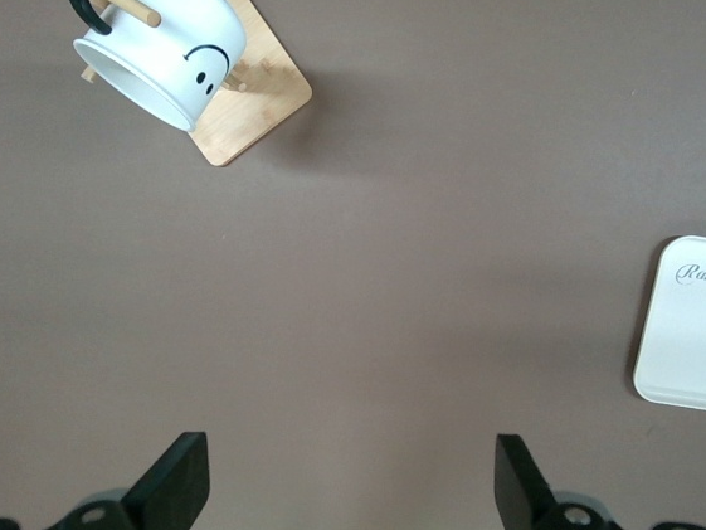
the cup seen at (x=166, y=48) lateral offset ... left: 13.8 cm
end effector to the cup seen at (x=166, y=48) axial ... 18.5 cm
